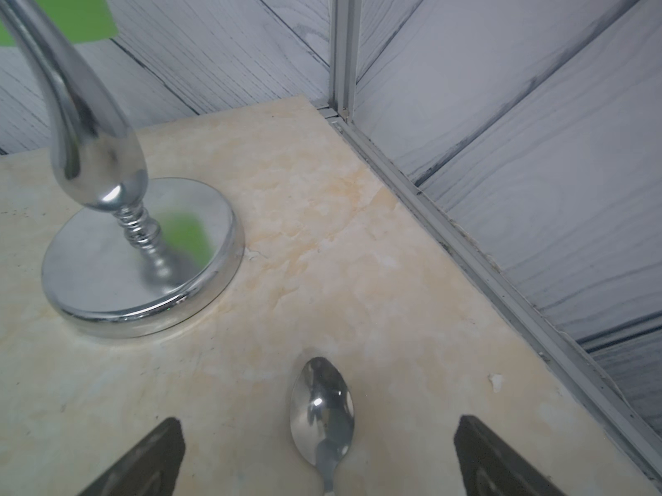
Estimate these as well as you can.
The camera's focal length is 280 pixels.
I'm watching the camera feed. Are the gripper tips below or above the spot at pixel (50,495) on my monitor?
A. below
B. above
B
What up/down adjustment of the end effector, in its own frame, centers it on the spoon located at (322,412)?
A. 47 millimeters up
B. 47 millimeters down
B
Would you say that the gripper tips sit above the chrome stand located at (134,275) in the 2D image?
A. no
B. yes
A
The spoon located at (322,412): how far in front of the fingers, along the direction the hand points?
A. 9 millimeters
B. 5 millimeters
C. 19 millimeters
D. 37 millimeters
D
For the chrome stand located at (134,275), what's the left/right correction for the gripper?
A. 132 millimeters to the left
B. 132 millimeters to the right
A
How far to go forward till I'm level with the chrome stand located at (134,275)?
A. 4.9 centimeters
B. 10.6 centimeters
B
